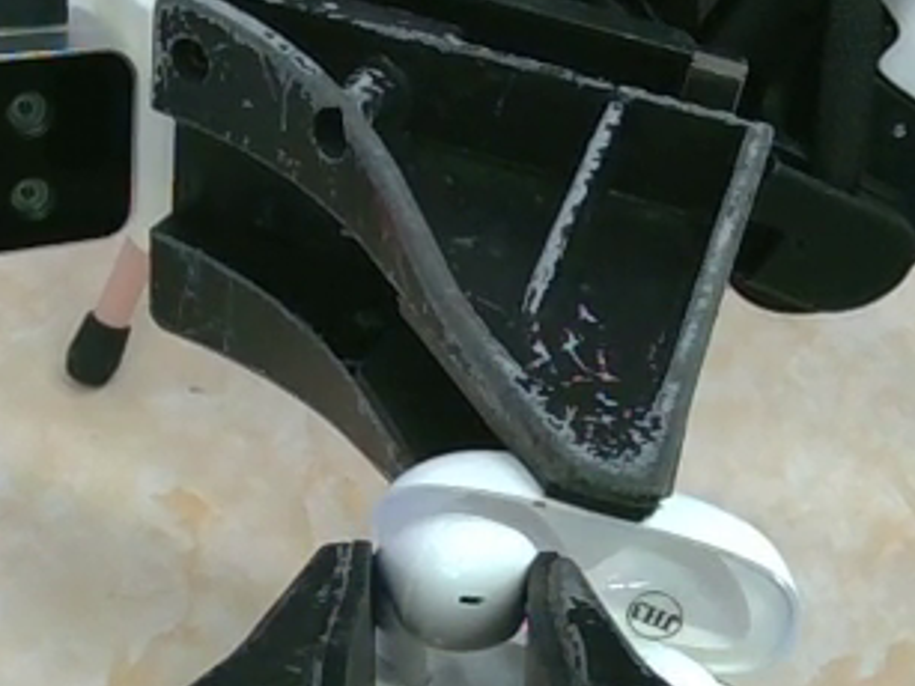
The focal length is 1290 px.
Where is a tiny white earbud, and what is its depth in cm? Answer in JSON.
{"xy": [460, 559], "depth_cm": 14.5}
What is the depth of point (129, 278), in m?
0.48
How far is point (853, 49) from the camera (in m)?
0.28
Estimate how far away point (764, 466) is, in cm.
51.6
